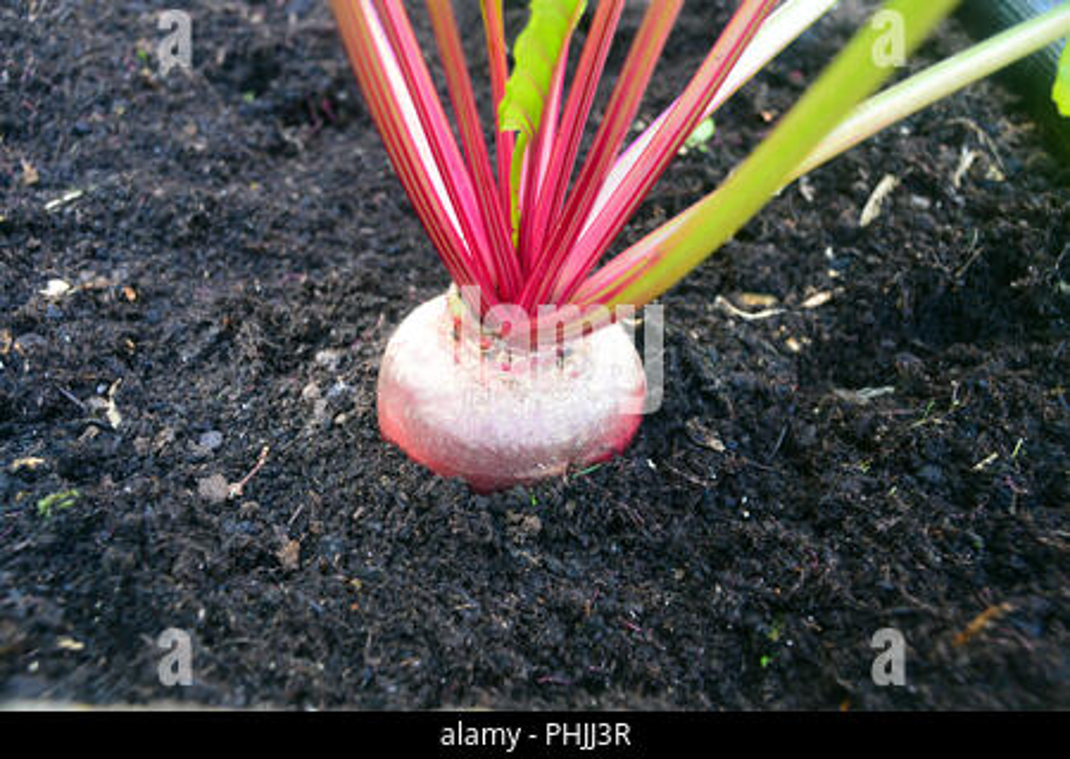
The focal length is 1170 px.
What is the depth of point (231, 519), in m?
0.307
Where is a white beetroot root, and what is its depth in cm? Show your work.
Pixel: (507, 400)
Edge pixels: (379, 393), (640, 408)
Apparent size = sqrt((640 - 379)^2 + (408 - 393)^2) = 261 px
Real size: about 7.0 cm
Distance = focal length * real size / apparent size = 1170 * 7.0 / 261 = 31.4 cm
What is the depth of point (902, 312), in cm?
36.3
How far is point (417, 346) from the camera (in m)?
0.318
